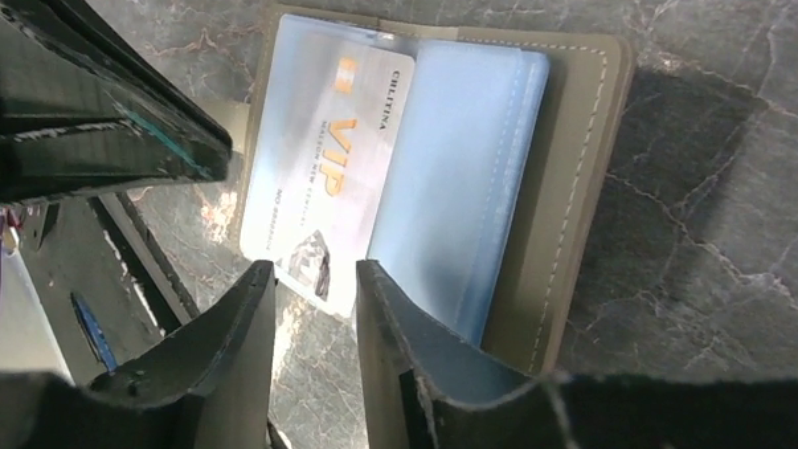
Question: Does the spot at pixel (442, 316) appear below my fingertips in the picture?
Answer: Yes.

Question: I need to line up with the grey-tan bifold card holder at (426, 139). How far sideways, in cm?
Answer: Roughly 2.9 cm right for the grey-tan bifold card holder at (426, 139).

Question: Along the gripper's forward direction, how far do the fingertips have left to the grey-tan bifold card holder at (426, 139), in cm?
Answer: It's 2.7 cm.

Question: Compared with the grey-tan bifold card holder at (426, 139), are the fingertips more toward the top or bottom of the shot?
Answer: The fingertips are closer to the bottom edge than the grey-tan bifold card holder at (426, 139).

